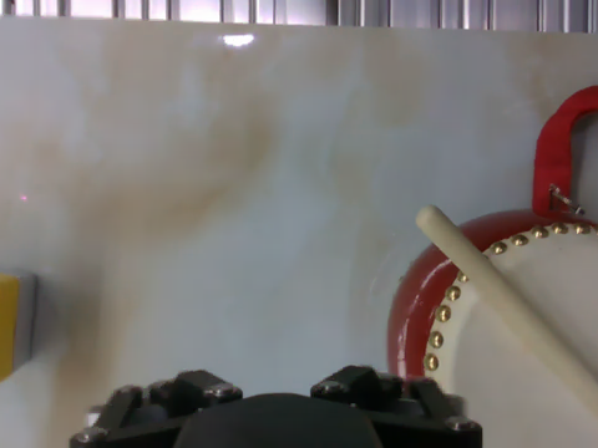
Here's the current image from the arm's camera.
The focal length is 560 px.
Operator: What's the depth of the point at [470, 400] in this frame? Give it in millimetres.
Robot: Approximately 316 millimetres.
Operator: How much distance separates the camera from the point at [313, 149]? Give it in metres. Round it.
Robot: About 0.42 metres.
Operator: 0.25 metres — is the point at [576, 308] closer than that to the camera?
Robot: No
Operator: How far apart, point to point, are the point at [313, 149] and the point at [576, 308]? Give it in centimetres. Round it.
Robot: About 20 centimetres.
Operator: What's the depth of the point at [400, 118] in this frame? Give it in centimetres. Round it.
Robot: Estimated at 42 centimetres.
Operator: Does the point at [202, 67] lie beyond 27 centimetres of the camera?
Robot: Yes
